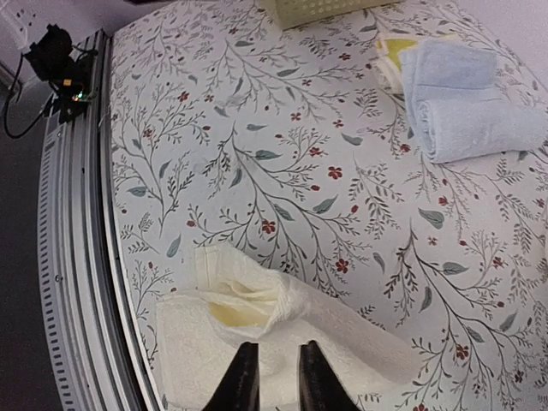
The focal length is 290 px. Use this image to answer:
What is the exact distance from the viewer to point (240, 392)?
7.0cm

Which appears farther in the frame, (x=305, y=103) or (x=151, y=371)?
(x=305, y=103)

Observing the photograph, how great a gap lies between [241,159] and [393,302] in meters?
0.235

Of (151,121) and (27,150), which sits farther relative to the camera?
(27,150)

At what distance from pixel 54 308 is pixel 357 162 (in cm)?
44.9

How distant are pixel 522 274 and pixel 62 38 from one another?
77.7cm

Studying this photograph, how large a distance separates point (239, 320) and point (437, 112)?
301 mm

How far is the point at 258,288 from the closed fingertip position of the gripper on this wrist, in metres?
0.188

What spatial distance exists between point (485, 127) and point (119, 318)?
19.80 inches

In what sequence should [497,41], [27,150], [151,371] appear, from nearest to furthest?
1. [151,371]
2. [497,41]
3. [27,150]

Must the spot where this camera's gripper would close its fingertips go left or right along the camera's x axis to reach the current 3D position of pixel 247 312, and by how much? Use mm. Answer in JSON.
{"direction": "left", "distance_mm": 28}

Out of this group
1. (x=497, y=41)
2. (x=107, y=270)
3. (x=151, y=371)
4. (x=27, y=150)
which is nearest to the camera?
(x=151, y=371)

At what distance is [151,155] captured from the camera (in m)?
0.374

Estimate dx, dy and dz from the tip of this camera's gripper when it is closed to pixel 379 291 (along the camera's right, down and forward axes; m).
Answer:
(0.103, 0.036, 0.177)

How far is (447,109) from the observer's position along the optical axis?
0.903 ft

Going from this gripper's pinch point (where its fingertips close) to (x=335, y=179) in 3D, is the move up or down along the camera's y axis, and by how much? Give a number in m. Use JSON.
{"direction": "up", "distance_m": 0.079}

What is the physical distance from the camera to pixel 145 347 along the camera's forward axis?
0.280m

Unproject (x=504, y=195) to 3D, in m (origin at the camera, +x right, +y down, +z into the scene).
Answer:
(0.279, -0.009, 0.280)

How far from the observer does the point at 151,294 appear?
11.91 inches

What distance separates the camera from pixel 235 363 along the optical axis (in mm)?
81

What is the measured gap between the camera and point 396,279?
0.271 metres

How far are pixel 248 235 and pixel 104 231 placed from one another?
0.212 metres

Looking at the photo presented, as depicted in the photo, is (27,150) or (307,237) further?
(27,150)

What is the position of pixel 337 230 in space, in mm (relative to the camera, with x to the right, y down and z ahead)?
(65, 29, 299)

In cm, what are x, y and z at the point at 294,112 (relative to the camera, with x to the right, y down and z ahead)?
(2.5, -11.6, 36.3)

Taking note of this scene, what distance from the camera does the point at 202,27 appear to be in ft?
1.555

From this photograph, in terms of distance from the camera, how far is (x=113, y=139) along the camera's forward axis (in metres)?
0.402
